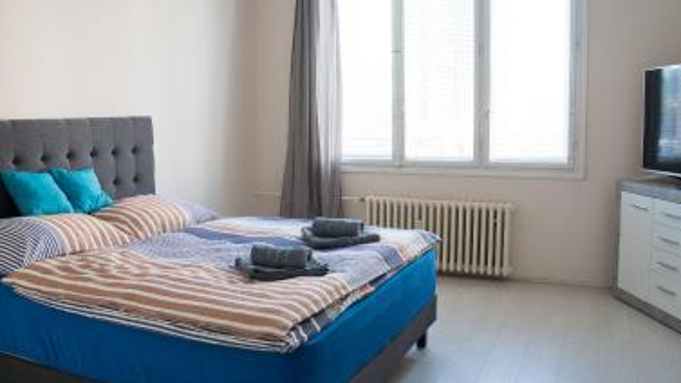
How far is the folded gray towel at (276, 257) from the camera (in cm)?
248.2
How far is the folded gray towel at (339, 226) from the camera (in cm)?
307.6
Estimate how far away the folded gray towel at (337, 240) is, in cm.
298.2
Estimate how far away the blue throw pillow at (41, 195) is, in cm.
300.2
